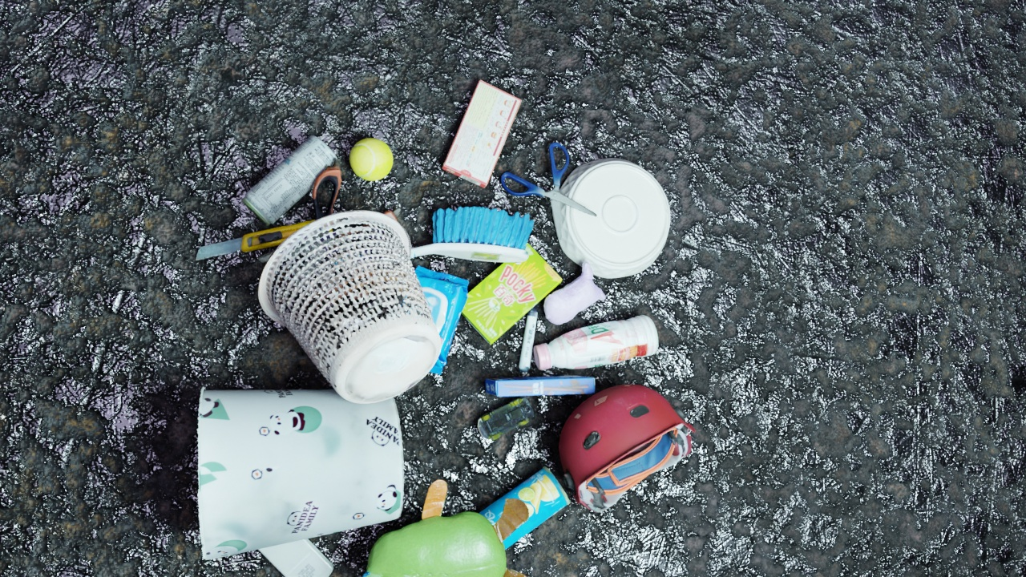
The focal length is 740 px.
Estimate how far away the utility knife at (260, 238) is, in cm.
110.9
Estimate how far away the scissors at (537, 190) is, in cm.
118.5
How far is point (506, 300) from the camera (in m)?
1.159
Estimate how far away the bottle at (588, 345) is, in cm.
119.0
